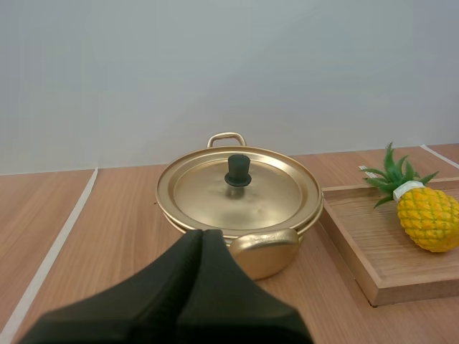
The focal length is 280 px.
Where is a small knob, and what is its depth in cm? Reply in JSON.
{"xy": [238, 177], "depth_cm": 28.4}
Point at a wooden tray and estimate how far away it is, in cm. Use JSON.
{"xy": [394, 271], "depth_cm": 27.5}
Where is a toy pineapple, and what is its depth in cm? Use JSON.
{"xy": [427, 213], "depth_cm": 27.8}
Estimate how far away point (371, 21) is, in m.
0.424
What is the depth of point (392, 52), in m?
0.454
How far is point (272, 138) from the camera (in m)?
0.503
